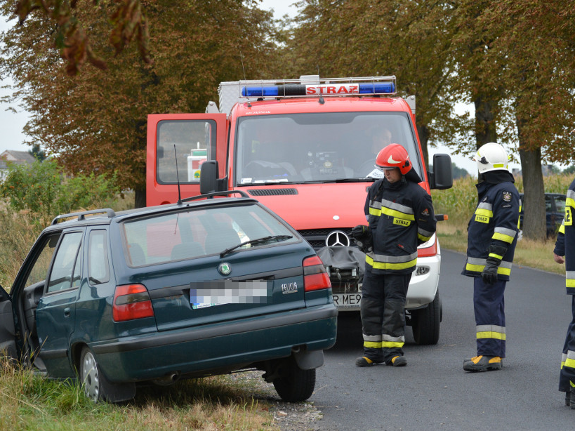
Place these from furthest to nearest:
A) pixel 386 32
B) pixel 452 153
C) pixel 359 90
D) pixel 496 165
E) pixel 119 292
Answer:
pixel 452 153 → pixel 386 32 → pixel 359 90 → pixel 496 165 → pixel 119 292

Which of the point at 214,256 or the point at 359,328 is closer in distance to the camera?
the point at 214,256

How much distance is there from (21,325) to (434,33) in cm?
3674

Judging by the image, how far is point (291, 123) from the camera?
1893 centimetres

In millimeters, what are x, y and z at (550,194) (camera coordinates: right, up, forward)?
(8074, 636, 52283)

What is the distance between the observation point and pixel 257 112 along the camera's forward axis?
19107 mm

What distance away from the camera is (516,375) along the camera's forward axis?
47.6ft

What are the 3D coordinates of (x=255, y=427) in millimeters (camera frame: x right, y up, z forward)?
(-194, -1278, 10280)

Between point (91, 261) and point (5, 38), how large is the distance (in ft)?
162

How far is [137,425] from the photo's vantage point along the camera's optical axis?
10112mm

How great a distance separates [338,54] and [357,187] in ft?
132

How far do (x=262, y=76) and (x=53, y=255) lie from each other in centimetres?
4719

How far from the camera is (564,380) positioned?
474 inches

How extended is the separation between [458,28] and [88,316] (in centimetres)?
3831

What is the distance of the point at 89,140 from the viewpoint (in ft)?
180

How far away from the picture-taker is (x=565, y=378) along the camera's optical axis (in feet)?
39.4

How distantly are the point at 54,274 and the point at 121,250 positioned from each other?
6.28 feet

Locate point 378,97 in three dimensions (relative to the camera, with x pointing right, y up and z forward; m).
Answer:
(1.08, 1.39, 20.18)

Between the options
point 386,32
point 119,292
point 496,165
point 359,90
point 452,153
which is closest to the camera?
point 119,292

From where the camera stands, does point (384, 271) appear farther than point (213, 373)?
Yes

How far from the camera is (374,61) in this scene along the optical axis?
173 feet

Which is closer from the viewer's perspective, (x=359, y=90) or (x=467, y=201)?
(x=359, y=90)

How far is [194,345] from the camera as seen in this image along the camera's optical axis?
430 inches
